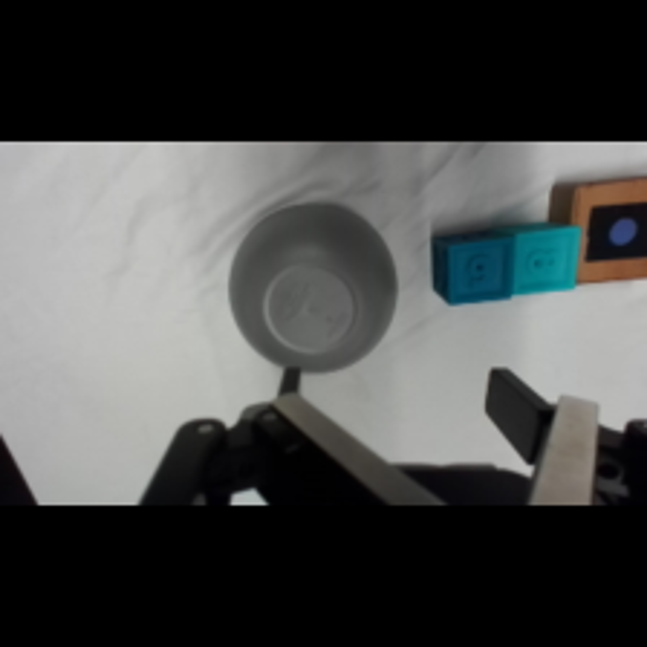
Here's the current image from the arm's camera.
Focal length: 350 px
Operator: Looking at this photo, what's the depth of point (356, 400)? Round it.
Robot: About 42 centimeters.
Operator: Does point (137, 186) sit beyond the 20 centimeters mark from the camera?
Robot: yes
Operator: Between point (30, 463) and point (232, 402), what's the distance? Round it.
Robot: Looks like 28 centimeters.
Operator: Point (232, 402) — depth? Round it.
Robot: Close to 42 centimeters.
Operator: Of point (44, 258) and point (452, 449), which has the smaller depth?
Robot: Point (44, 258) is nearer.
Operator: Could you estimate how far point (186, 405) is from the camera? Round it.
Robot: Around 42 centimeters.
